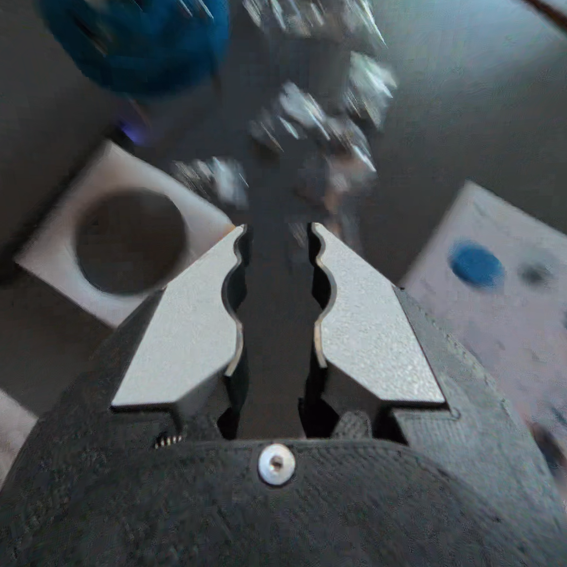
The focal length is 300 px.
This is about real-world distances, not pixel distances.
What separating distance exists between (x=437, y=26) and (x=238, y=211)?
277mm

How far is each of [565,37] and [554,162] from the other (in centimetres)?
14.2

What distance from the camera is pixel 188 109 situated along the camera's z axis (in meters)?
0.257

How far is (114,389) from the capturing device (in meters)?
0.068

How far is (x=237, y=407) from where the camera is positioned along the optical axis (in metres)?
0.248

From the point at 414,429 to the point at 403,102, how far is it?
0.305 metres

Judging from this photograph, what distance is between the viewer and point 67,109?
0.818ft

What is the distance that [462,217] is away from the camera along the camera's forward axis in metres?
0.270

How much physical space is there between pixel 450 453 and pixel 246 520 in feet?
0.123

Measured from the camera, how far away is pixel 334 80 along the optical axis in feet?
0.883

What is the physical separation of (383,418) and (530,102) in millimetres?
372

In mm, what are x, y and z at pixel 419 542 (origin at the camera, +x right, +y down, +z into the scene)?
(19, 36, 46)

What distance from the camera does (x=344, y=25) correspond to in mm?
273

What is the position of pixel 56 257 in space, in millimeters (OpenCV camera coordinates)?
(-176, -22, 232)

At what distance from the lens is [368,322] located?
8.4 centimetres

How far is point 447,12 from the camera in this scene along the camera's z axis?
282 millimetres

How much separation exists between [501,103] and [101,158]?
1.208 feet

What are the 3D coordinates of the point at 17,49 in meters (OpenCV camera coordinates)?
(-0.239, -0.211, 0.249)
